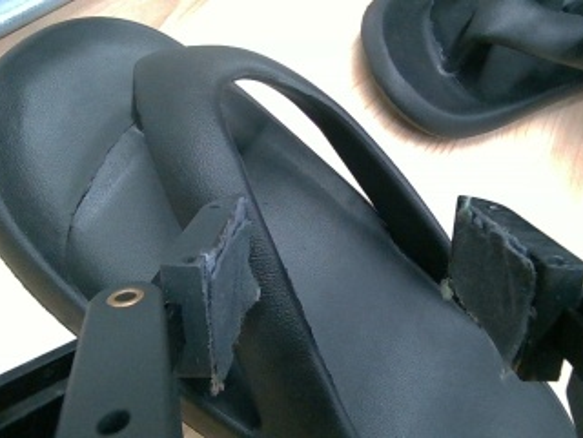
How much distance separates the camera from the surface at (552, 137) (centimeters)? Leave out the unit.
26.8
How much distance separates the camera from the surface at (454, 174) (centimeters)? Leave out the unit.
22.6
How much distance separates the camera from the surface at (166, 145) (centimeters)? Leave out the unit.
11.9
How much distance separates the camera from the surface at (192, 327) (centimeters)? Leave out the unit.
7.3
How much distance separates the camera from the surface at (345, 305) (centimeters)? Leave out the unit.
15.6
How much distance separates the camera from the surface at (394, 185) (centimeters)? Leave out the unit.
14.9
